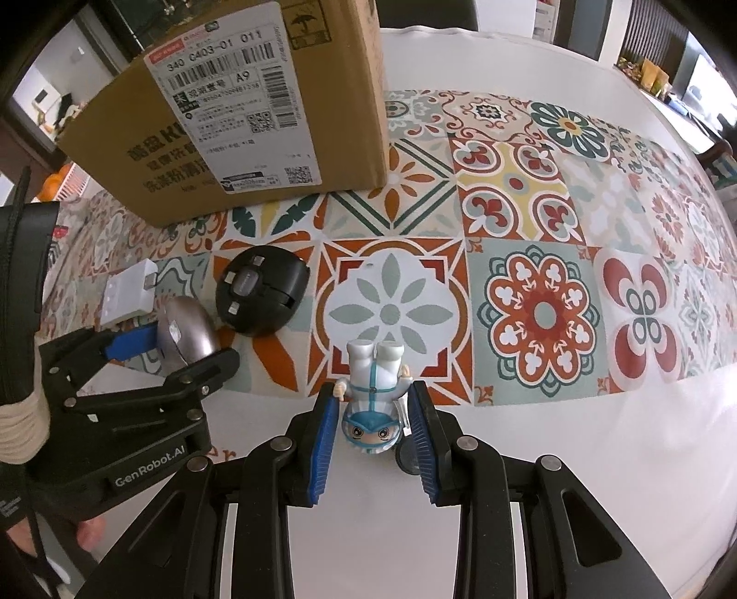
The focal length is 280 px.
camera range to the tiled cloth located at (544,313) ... 14.4 cm
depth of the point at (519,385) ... 13.5 cm
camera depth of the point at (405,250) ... 16.7 cm
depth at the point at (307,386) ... 15.2 cm
